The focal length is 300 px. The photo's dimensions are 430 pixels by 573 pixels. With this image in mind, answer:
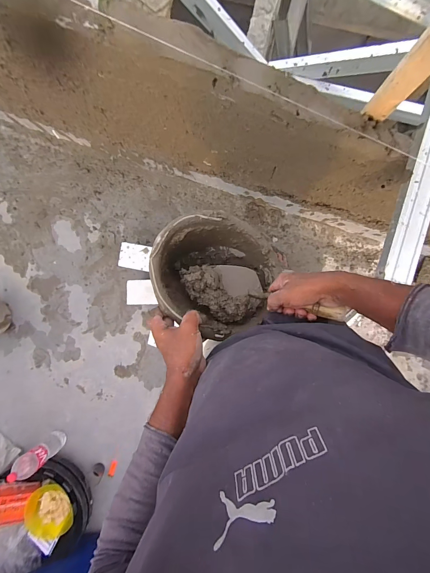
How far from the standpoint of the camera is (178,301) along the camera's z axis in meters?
0.548

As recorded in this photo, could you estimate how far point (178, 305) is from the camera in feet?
1.738

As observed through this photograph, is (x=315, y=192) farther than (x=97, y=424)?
No

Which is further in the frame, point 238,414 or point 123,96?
point 123,96

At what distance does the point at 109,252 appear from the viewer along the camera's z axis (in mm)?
1344

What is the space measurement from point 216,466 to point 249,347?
0.168 metres

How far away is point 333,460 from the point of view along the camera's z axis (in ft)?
0.643

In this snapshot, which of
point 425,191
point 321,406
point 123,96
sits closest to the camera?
point 321,406

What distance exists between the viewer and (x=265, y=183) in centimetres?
110.1

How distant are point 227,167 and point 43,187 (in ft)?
2.869

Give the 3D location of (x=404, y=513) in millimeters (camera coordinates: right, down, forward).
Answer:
(100, 120, 157)

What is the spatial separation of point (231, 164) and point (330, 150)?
373 mm

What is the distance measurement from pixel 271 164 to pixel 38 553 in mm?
1813

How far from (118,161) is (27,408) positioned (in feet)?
3.928

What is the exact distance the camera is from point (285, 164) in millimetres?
937

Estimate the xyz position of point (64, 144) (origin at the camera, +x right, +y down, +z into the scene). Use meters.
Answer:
(-0.667, -0.627, 1.311)

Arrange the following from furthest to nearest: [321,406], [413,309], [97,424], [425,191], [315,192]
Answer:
[97,424] → [315,192] → [425,191] → [413,309] → [321,406]

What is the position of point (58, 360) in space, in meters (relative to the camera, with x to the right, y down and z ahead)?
(-0.733, 0.348, 1.391)

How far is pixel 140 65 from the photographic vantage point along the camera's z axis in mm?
675

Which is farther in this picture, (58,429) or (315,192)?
(58,429)

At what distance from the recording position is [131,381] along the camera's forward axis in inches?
53.60

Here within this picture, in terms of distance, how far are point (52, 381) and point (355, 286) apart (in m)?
1.430

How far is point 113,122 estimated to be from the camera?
3.413 feet
